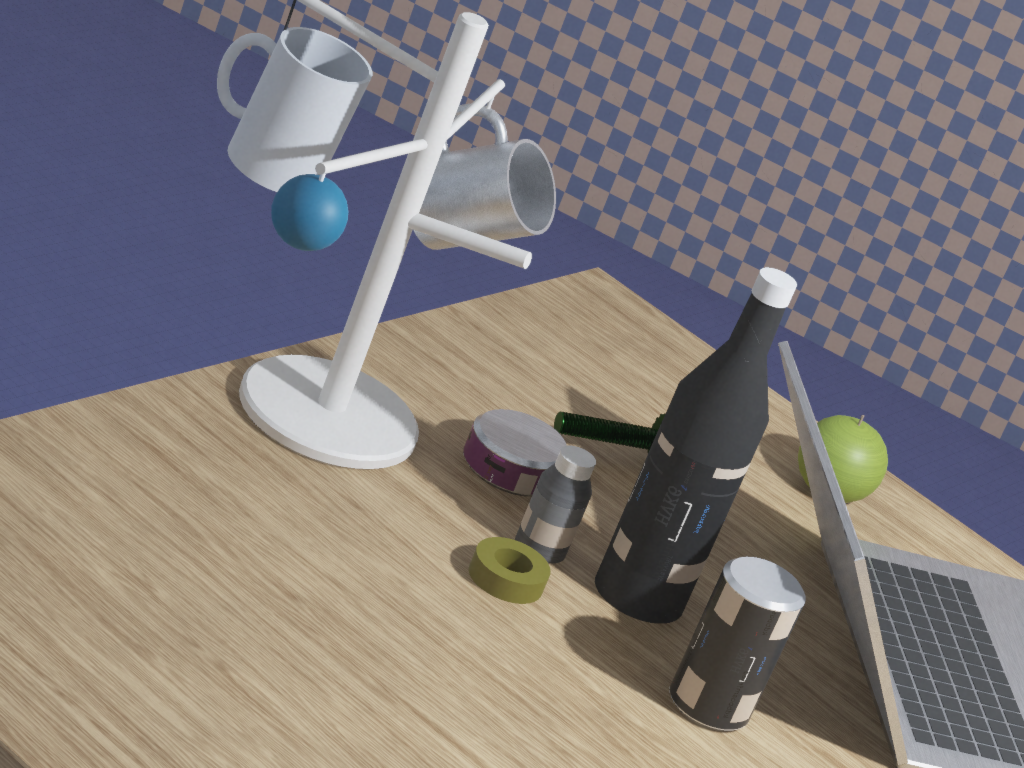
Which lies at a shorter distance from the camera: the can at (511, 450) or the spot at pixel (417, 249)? the can at (511, 450)
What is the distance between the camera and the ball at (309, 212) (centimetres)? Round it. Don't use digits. two hundred nineteen centimetres
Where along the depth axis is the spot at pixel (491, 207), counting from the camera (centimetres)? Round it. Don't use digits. two hundred forty-three centimetres
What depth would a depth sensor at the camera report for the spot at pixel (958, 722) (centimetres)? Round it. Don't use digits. two hundred thirty-nine centimetres
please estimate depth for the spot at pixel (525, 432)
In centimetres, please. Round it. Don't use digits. two hundred fifty-one centimetres
